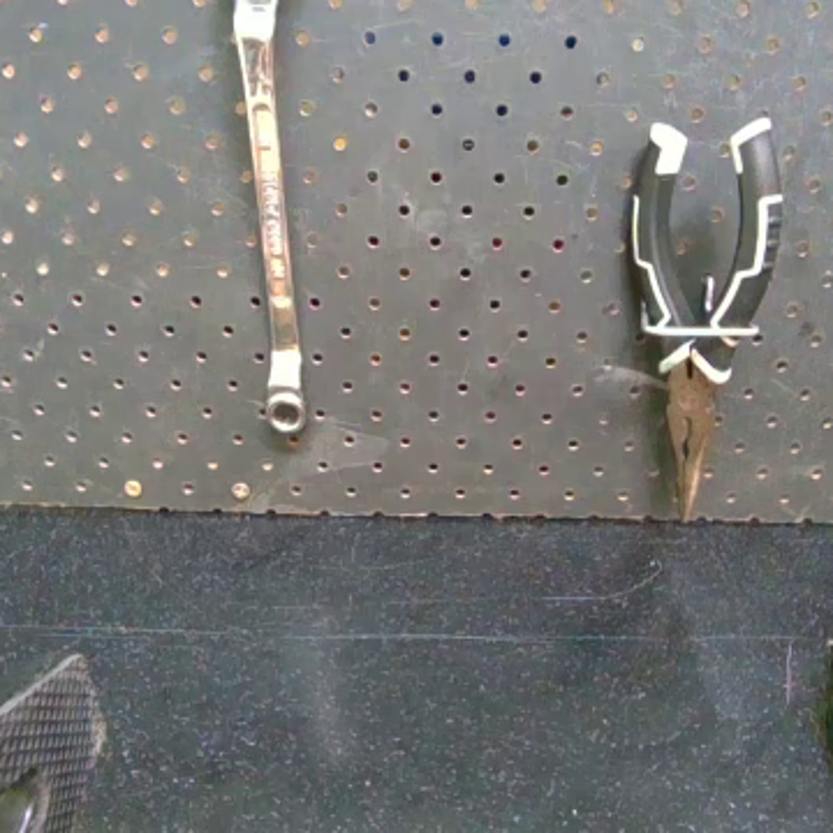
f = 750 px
[request] What's the forward offset of the pliers @ <699, 334> from the fingertips along the tool axis?
[reply] It's 21 cm.
[request] Which way is the pliers @ <699, 334> from the gripper, left or right?
[reply] Should be right.
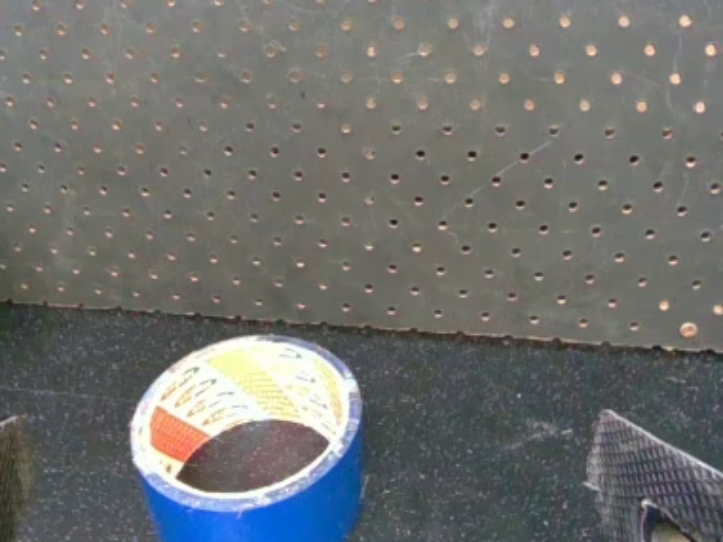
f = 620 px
[request] What's the forward offset of the tape roll from the fingertips along the tool axis?
[reply] It's 14 cm.
[request] Which way is the tape roll from the gripper, left or right?
[reply] Should be left.
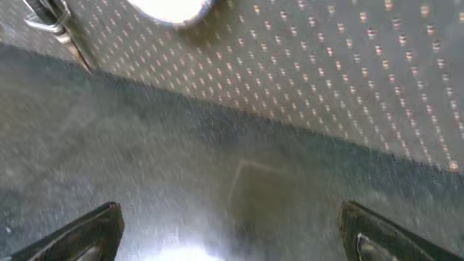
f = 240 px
[request] What's the forward offset of the black grip @ <42, 11> from the fingertips along the tool axis?
[reply] It's 25 cm.
[request] Which way is the black grip @ <42, 11> from the gripper, left or right?
[reply] Should be left.
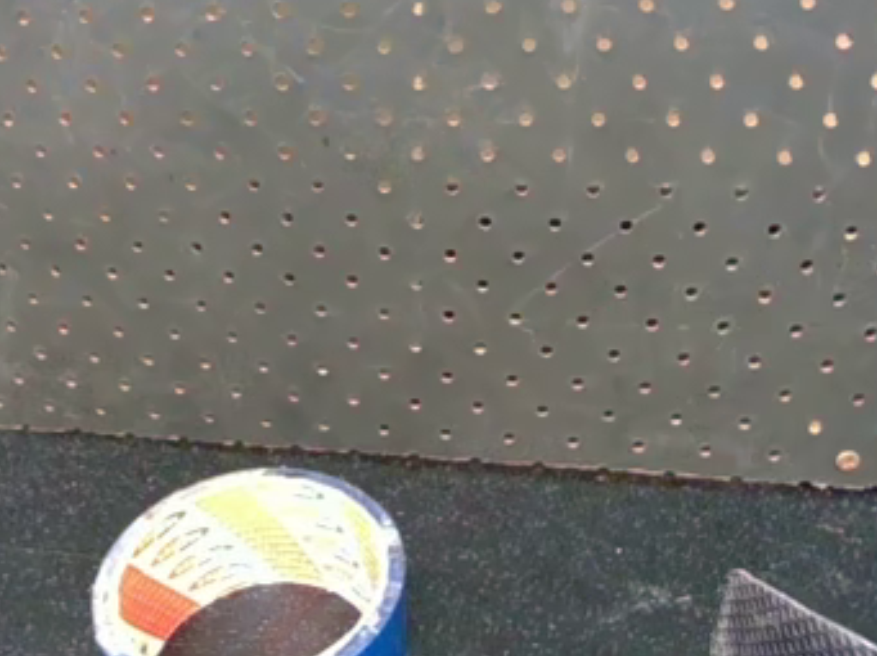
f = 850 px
[request] What's the forward offset of the tape roll from the fingertips along the tool axis?
[reply] It's 14 cm.
[request] Which way is the tape roll from the gripper, left or right?
[reply] Should be left.
